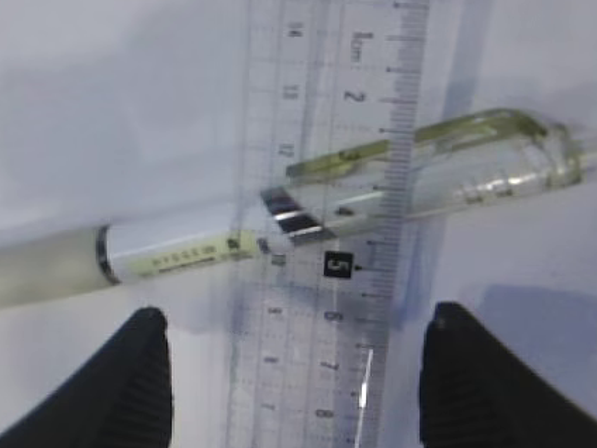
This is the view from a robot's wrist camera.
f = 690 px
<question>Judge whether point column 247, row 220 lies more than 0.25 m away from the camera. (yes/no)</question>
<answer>No.</answer>
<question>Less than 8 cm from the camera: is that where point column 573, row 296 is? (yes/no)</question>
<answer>No.</answer>
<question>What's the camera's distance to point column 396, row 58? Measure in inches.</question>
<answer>About 4.6 in from the camera.</answer>
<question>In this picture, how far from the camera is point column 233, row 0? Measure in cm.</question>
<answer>About 12.4 cm.</answer>
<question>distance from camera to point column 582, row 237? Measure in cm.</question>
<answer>The camera is 12.6 cm from point column 582, row 237.</answer>
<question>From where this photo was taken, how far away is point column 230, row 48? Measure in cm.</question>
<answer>Looks like 12.6 cm.</answer>
